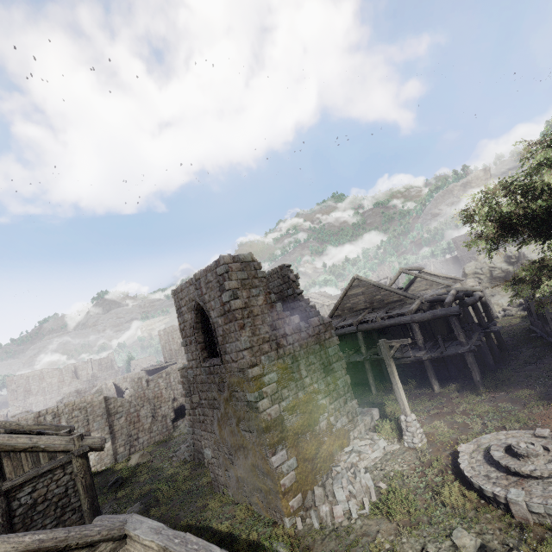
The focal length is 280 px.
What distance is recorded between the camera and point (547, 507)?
718 cm

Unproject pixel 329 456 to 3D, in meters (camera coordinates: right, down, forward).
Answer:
(2.41, 8.09, 12.36)

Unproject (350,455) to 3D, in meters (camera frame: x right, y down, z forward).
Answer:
(3.41, 8.22, 12.62)

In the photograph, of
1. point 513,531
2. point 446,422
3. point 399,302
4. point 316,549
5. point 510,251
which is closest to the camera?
point 513,531

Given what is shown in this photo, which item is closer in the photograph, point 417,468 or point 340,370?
point 417,468

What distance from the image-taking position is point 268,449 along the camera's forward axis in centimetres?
1065

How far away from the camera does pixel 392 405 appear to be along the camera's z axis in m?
17.0

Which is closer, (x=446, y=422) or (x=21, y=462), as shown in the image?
(x=21, y=462)

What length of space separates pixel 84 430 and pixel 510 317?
41.4m

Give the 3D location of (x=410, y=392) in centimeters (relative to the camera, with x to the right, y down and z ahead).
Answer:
(901, 785, 1855)

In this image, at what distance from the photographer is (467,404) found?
14586mm

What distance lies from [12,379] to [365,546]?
255 feet

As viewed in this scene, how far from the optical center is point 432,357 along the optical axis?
56.8 ft

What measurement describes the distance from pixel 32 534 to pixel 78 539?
35.2 inches

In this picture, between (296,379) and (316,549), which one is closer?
(316,549)

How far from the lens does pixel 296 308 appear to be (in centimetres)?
1664

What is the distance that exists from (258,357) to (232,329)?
1.59m

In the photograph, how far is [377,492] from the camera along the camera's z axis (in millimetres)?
10438

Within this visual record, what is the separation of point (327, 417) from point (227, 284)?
7844 millimetres

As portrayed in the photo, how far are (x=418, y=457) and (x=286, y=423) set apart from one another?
5788 mm

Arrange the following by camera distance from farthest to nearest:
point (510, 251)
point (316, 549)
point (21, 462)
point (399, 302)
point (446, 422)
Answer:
point (510, 251), point (399, 302), point (446, 422), point (21, 462), point (316, 549)

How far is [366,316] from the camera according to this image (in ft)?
71.2

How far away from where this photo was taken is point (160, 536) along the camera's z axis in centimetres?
578
